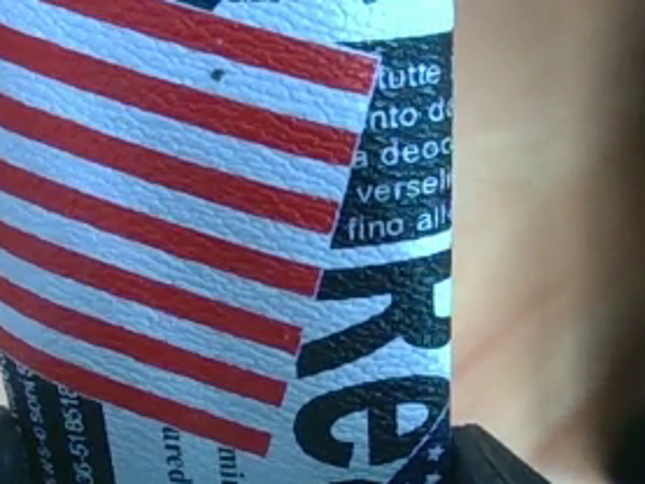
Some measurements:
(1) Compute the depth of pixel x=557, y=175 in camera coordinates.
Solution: 405 mm or so.
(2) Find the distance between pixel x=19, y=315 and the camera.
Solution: Depth: 120 mm.
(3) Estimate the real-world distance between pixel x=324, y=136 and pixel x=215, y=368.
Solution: My estimate is 30 mm.
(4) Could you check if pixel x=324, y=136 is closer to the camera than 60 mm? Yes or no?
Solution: No
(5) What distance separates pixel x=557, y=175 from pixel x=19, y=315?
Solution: I'd say 315 mm.
